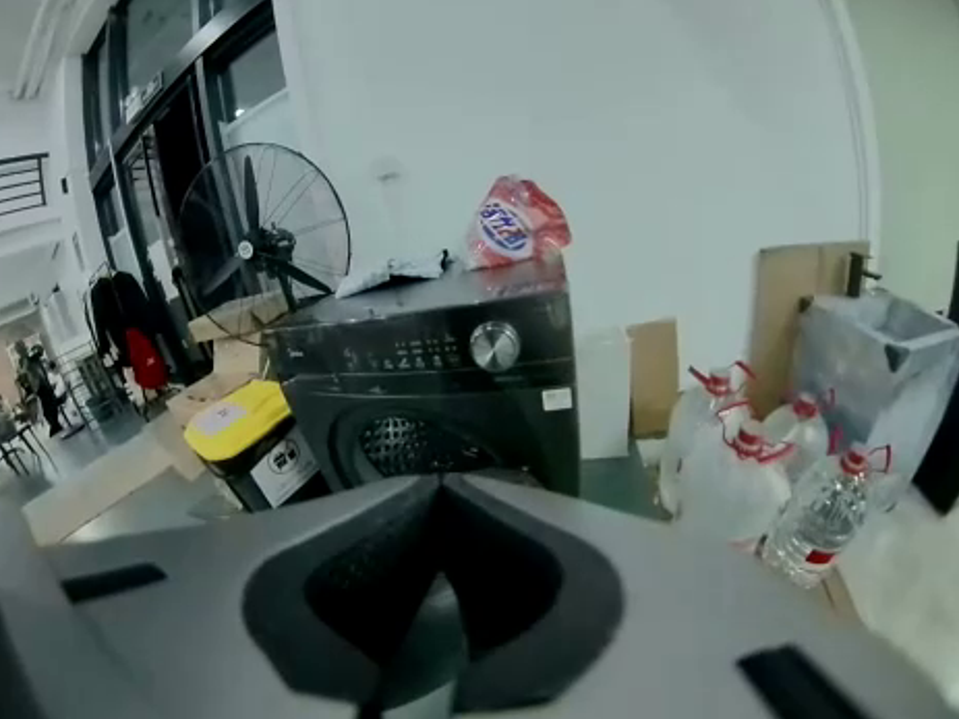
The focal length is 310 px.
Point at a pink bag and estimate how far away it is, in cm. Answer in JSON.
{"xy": [520, 220], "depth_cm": 62.5}
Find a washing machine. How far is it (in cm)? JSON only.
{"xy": [429, 353], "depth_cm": 46.0}
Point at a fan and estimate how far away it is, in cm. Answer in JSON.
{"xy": [264, 235], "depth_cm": 108.8}
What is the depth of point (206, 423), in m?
0.87
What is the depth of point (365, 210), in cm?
126.5
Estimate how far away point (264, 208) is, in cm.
113.4
